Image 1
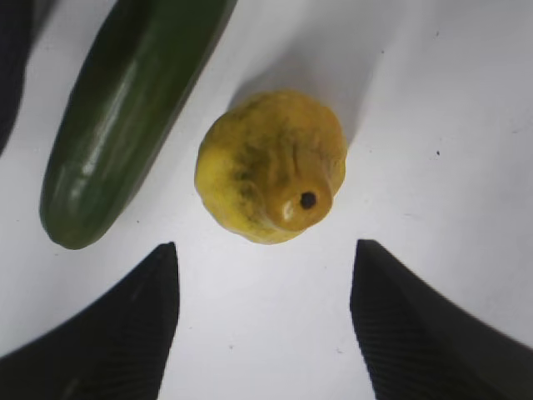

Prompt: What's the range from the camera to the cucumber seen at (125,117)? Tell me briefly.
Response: It's roughly 19.8 centimeters from the lens.

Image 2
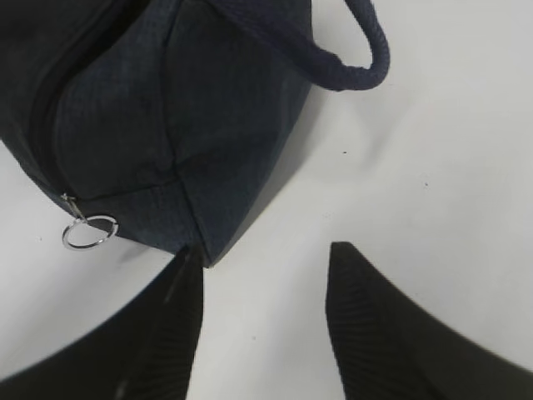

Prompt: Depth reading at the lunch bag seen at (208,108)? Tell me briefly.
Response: Maybe 19.5 centimeters.

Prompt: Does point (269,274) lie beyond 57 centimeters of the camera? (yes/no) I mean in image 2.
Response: No

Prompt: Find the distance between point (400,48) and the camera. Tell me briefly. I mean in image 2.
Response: Approximately 41.3 centimeters.

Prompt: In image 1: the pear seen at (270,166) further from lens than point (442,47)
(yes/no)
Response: No

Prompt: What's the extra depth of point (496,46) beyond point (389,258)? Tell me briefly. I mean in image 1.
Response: The gap is 9.5 centimeters.

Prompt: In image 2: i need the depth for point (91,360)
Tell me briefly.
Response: Estimated at 6.5 centimeters.

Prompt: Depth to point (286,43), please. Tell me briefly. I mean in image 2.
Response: 17.8 centimeters or so.

